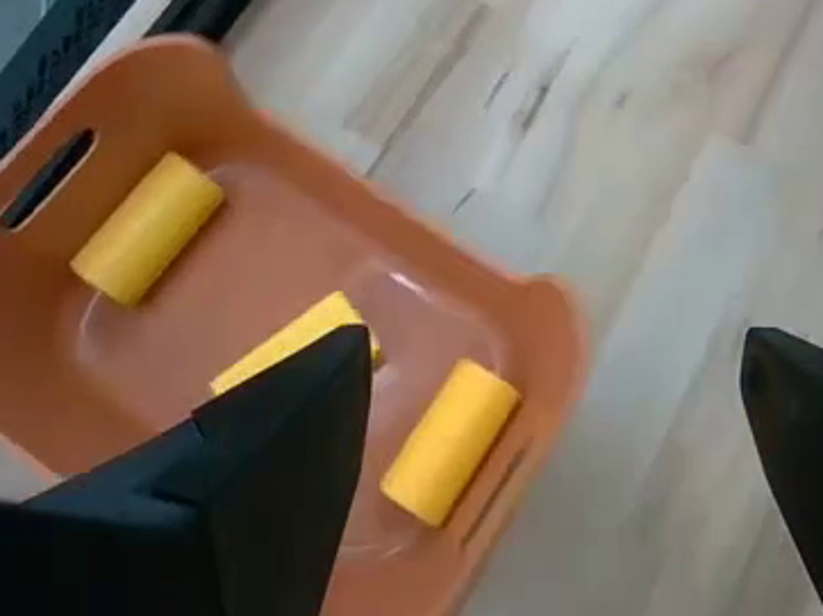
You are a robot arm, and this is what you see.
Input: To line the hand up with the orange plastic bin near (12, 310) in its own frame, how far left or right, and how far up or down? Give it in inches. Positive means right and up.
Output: (-7.5, -2.5)
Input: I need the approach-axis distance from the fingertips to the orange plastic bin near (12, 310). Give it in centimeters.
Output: 15.0
